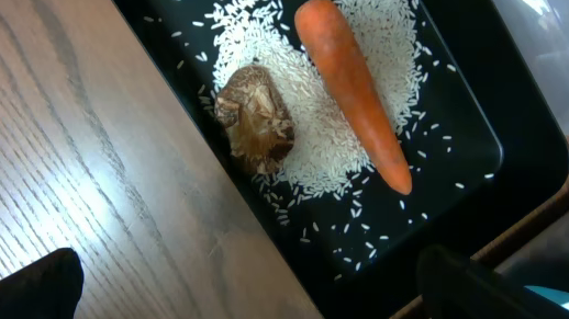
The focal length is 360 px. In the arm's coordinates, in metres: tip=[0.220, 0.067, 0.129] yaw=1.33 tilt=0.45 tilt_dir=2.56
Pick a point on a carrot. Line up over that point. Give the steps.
Carrot: pixel (325, 33)
Going straight down, the gripper lands at: (215, 183)
Offset right in the image ≈ 0.062 m
Offset up in the image ≈ 0.092 m
Image right, in the arm's axes = (cos(yaw), sin(yaw)) = (cos(1.33), sin(1.33)) = (0.238, 0.971)
Image up, in the arm's axes = (-sin(yaw), cos(yaw)) = (-0.971, 0.238)
Move = offset right * image right + offset up * image up = 0.062 * (0.238, 0.971) + 0.092 * (-0.971, 0.238) = (-0.075, 0.082) m
New position = tip + move = (0.220, 0.067) + (-0.075, 0.082) = (0.145, 0.149) m
Length of the move = sqrt((-0.075)^2 + 0.082^2) = 0.111 m
Lined up to begin with (within 0.02 m)? 0.111 >= 0.02, so no
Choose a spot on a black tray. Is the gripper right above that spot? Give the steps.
Black tray: pixel (498, 122)
Going straight down, the gripper lands at: (215, 183)
Offset right in the image ≈ 0.198 m
Offset up in the image ≈ 0.042 m
Image right, in the arm's axes = (cos(yaw), sin(yaw)) = (cos(1.33), sin(1.33)) = (0.238, 0.971)
Image up, in the arm's axes = (-sin(yaw), cos(yaw)) = (-0.971, 0.238)
Move = offset right * image right + offset up * image up = 0.198 * (0.238, 0.971) + 0.042 * (-0.971, 0.238) = (0.006, 0.202) m
New position = tip + move = (0.220, 0.067) + (0.006, 0.202) = (0.226, 0.269) m
Length of the move = sqrt(0.006^2 + 0.202^2) = 0.202 m
Lined up (within 0.02 m)? 0.202 >= 0.02, so no
